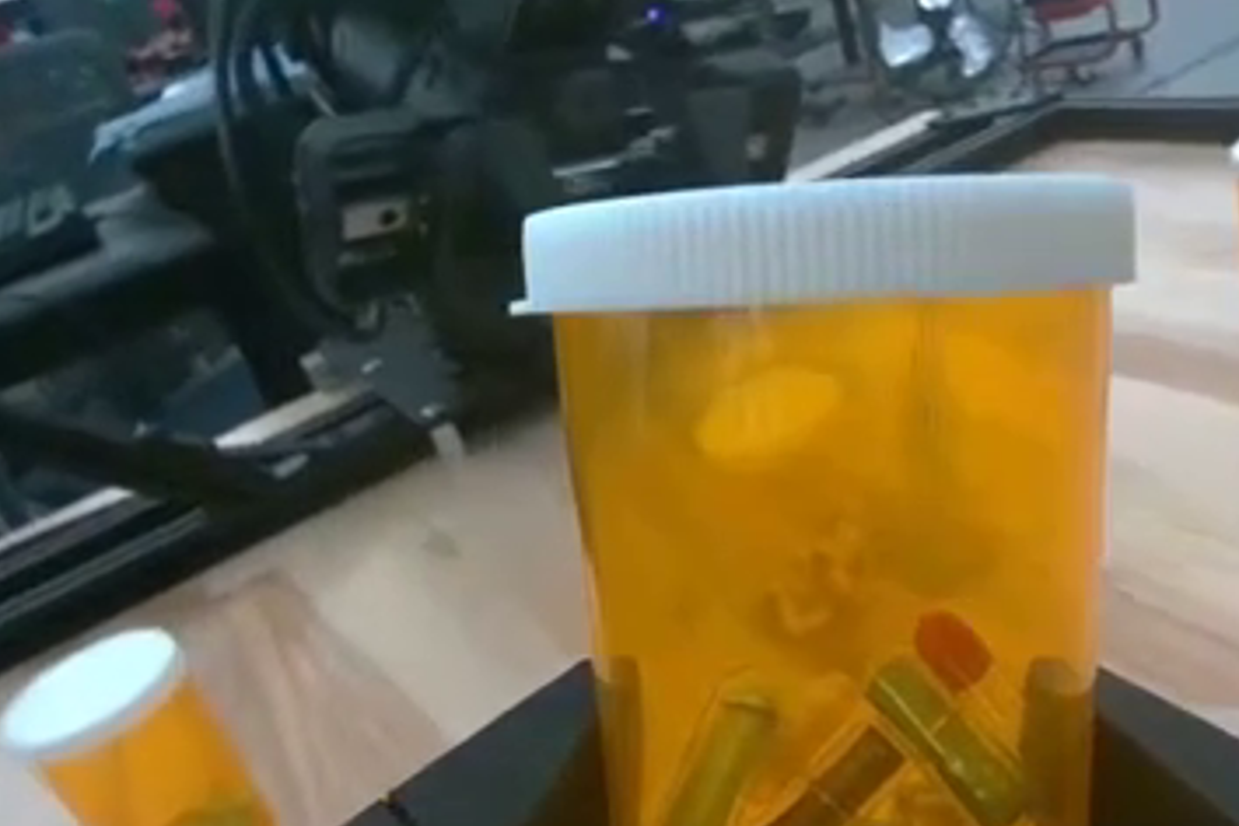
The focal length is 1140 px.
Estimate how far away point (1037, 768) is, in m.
0.084
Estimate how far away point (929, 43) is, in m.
4.107
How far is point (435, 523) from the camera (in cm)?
47.3
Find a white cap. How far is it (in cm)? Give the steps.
Location: (887, 236)
Edges: (527, 256), (1132, 227)
Apparent size = √((1132 − 527)² + (256 − 227)²) = 606 px
Real size ≈ 4.2 cm
Depth = focal length × real size / apparent size = 1140 × 4.2 / 606 = 7.9 cm
